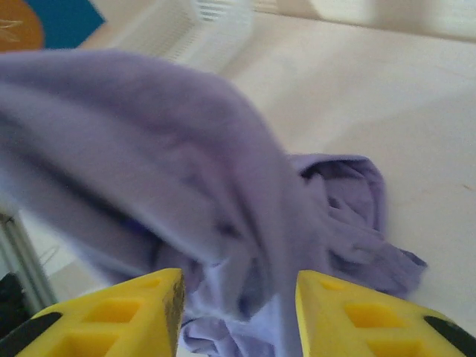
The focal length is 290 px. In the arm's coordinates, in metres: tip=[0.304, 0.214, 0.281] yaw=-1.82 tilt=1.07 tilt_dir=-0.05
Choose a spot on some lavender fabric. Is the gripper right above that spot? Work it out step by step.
Lavender fabric: at (117, 175)
Going straight down, the gripper lands at: (326, 341)
Offset right in the image: about -0.044 m
Offset up in the image: about 0.039 m
Image right, in the arm's axes = (cos(yaw), sin(yaw)) = (cos(-1.82), sin(-1.82)) = (-0.247, -0.969)
Image up, in the arm's axes = (-sin(yaw), cos(yaw)) = (0.969, -0.247)
Move = offset right * image right + offset up * image up = -0.044 * (-0.247, -0.969) + 0.039 * (0.969, -0.247) = (0.049, 0.033) m
Target = tip + move = (0.304, 0.214) + (0.049, 0.033) = (0.353, 0.247) m
Distance to move = sqrt(0.049^2 + 0.033^2) = 0.059 m
Lined up (within 0.02 m)? 0.059 >= 0.02, so no
